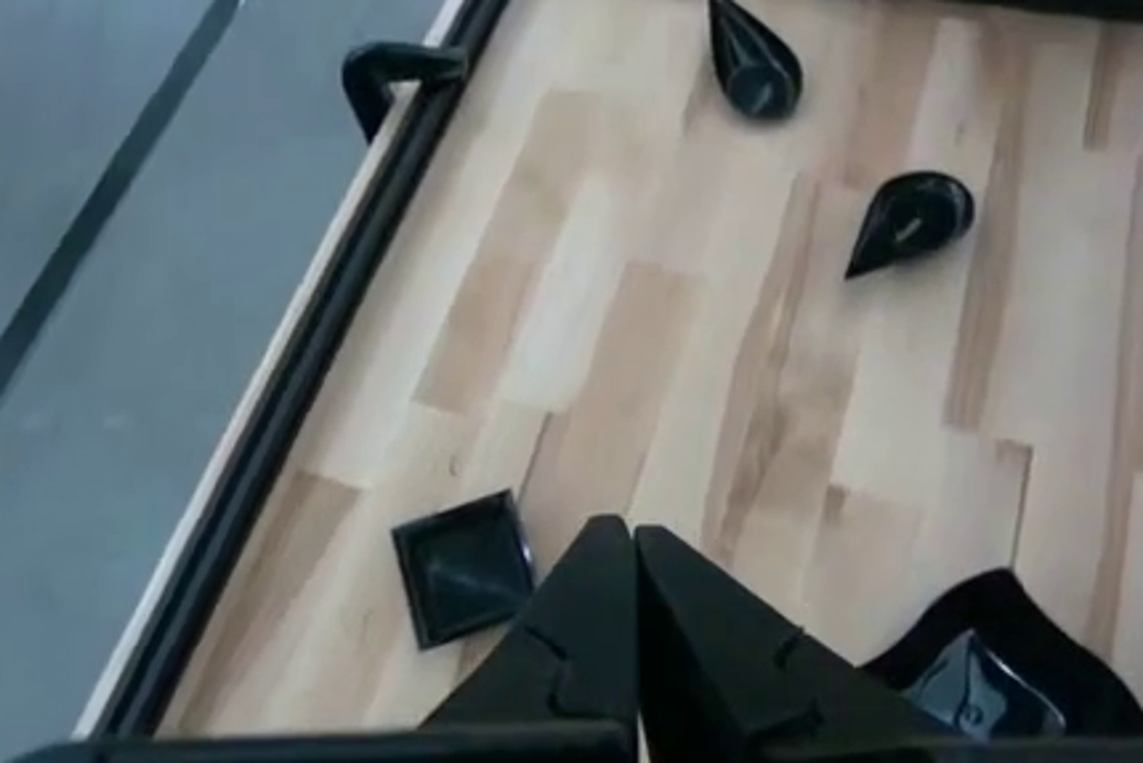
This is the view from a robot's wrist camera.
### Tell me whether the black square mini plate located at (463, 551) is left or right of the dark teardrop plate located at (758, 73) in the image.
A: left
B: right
A: left

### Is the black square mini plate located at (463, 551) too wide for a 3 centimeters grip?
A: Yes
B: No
A: Yes

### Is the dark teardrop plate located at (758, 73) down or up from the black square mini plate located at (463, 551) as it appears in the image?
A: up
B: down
A: up

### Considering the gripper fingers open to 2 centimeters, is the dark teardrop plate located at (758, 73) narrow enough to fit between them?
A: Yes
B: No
B: No

